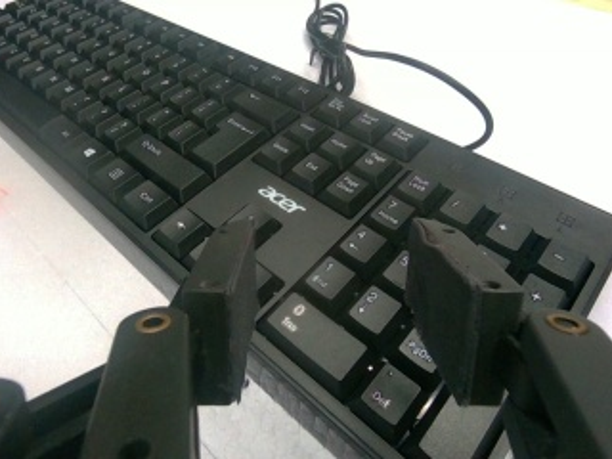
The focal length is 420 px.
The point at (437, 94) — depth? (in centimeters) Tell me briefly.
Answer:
Roughly 24.8cm.
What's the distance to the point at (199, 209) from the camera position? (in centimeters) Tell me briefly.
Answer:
17.2cm or so.
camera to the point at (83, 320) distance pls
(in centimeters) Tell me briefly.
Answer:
I'd say 15.9cm.
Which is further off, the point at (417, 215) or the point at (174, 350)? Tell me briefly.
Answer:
The point at (417, 215), it's more distant.
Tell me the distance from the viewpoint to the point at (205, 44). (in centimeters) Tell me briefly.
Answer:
Approximately 25.3cm.
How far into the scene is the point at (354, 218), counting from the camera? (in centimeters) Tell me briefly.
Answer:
16.5cm or so.
